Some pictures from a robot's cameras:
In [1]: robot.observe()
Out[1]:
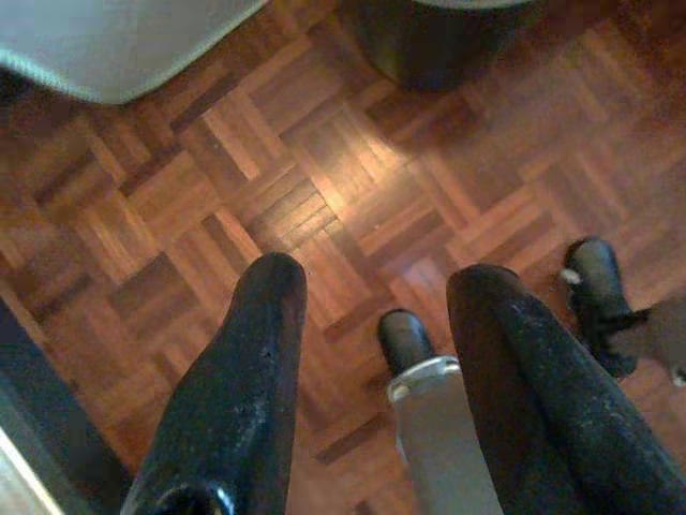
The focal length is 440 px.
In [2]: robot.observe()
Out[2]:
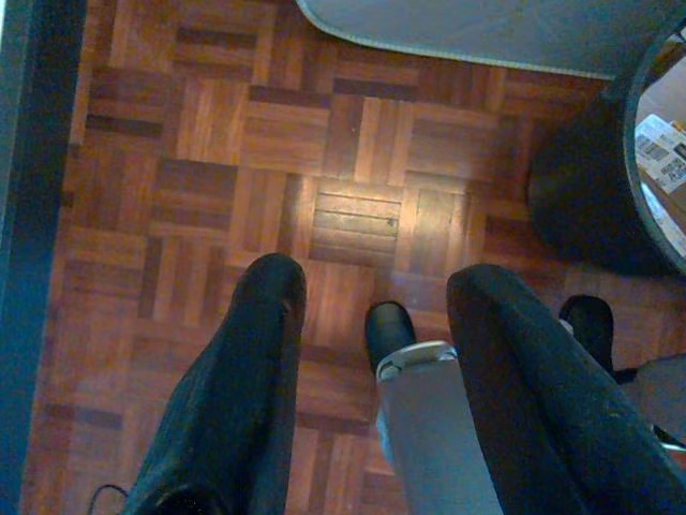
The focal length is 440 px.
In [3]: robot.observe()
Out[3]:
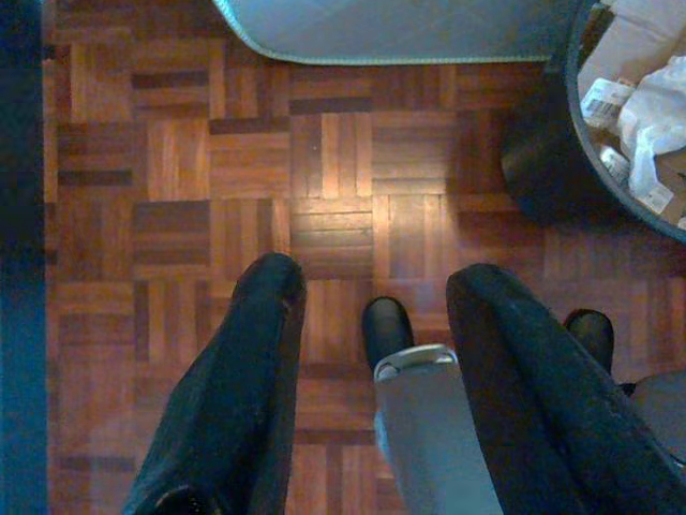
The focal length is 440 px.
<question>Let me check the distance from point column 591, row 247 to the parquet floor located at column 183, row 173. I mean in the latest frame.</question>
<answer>0.630 m or so.</answer>
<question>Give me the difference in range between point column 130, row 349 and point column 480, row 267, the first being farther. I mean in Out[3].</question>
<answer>Around 0.584 m deeper.</answer>
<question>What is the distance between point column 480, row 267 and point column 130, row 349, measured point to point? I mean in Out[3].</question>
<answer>The distance is about 0.704 m.</answer>
